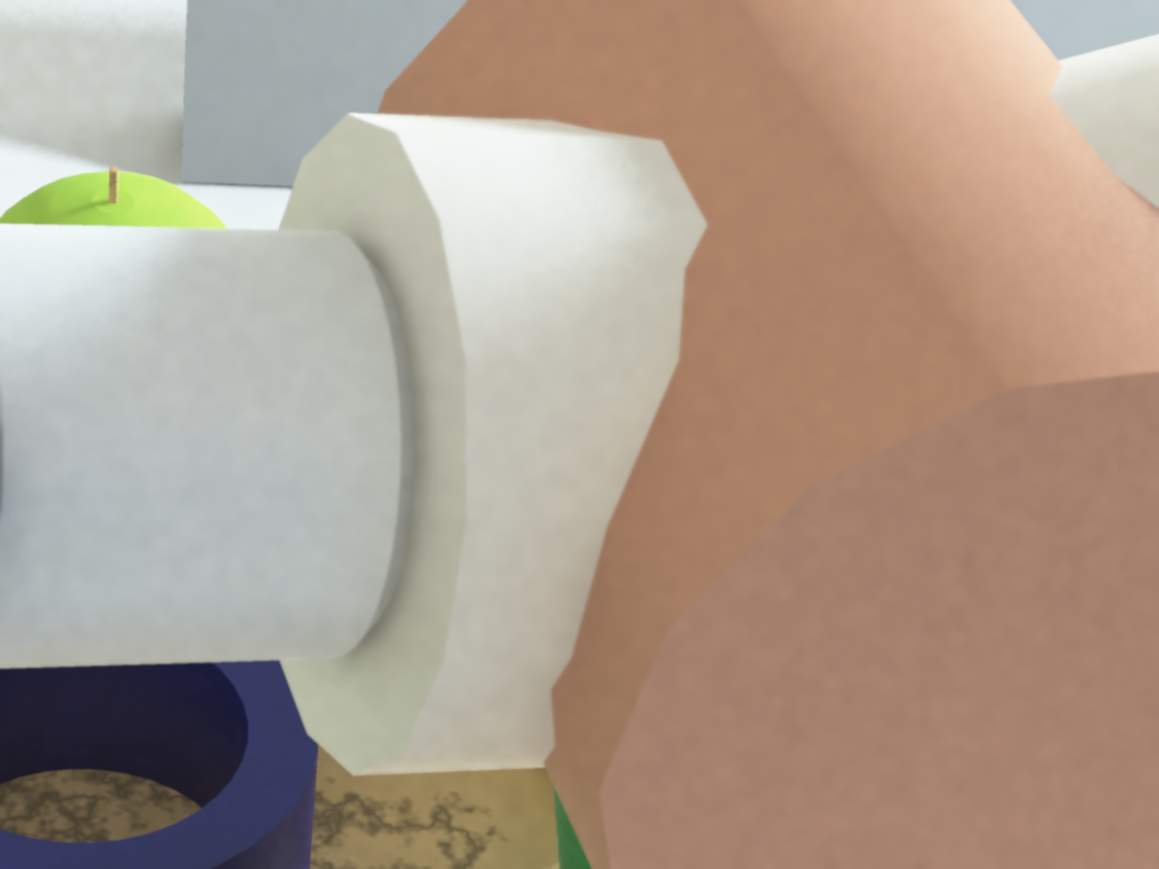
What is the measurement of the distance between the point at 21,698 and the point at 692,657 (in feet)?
1.530

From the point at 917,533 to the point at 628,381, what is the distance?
1.56 inches

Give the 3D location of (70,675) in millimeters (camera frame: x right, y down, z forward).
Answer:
(-122, 58, 846)

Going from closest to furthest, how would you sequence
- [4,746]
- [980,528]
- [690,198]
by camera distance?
[980,528] → [690,198] → [4,746]

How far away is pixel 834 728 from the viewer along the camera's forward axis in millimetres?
419

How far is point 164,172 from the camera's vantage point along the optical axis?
2.331 metres

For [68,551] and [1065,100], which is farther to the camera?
[1065,100]

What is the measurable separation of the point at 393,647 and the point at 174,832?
36.2 cm

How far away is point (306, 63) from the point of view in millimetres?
2270

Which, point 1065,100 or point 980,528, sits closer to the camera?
point 980,528

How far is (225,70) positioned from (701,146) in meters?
1.854

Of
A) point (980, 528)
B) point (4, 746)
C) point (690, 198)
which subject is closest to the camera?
point (980, 528)

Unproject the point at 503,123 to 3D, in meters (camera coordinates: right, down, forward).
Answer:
(-0.010, -0.040, 0.450)

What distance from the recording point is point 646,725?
1.341 feet

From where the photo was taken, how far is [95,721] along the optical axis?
0.856 m

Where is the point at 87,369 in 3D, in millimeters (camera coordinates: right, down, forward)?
(-57, -8, 407)

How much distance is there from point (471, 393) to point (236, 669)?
428 millimetres

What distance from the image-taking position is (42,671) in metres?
0.843

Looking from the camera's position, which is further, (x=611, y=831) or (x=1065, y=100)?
(x=1065, y=100)

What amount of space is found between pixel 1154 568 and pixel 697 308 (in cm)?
6.3

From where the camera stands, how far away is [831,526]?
1.308ft

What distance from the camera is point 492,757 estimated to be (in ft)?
1.449

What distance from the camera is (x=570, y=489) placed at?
414 mm
